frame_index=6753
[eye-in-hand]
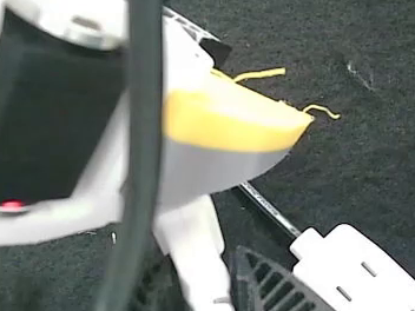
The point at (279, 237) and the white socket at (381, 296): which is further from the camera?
point at (279, 237)
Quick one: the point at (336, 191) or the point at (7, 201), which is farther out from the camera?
point at (336, 191)
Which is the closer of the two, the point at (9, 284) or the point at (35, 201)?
point at (35, 201)
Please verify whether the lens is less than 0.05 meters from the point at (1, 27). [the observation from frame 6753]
No
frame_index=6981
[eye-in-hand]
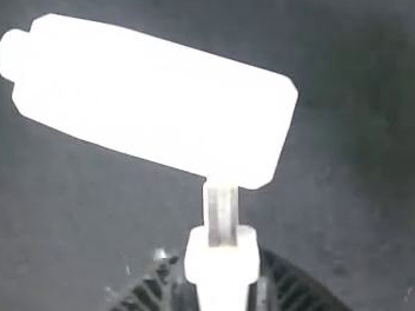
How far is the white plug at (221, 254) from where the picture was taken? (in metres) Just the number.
0.12
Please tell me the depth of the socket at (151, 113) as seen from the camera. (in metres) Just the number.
0.10
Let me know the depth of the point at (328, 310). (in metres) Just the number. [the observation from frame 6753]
0.10
